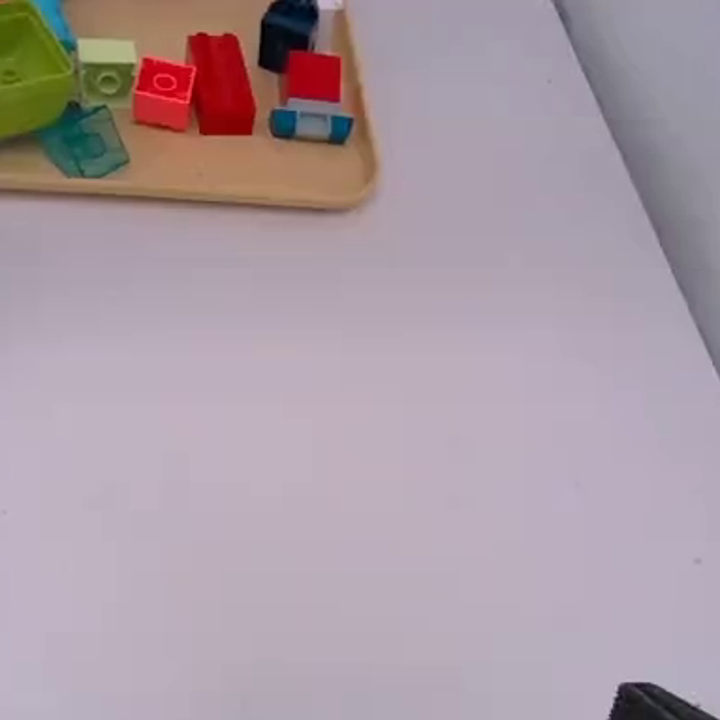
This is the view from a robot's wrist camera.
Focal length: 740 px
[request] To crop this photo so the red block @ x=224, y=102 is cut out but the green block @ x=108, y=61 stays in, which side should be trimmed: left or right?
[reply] right
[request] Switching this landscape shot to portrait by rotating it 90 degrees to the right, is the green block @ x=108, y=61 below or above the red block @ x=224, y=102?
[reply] above
